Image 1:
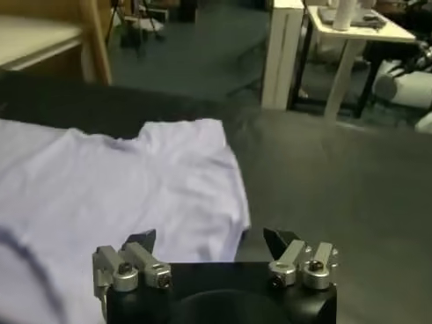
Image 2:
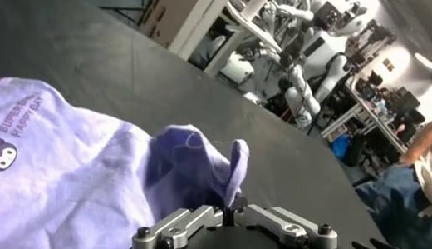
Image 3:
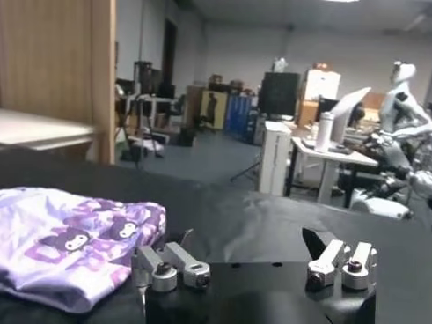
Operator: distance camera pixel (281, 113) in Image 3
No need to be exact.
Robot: ~222 centimeters
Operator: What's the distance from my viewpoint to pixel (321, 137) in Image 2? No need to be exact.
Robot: ~386 centimeters
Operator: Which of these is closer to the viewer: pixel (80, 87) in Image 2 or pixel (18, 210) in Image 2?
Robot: Pixel (18, 210) in Image 2
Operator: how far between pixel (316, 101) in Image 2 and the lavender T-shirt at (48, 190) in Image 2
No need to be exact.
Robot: ~195 centimeters
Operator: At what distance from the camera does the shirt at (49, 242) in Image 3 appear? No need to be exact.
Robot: ~34 centimeters
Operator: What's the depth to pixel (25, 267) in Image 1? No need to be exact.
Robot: ~29 centimeters
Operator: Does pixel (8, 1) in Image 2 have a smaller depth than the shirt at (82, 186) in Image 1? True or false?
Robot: True
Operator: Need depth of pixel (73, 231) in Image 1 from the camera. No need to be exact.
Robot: ~34 centimeters
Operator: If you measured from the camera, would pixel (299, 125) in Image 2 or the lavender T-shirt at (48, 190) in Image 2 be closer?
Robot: The lavender T-shirt at (48, 190) in Image 2
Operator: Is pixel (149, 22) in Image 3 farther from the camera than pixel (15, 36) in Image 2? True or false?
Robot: True
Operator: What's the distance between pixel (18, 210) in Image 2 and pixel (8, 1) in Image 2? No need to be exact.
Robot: ~28 centimeters
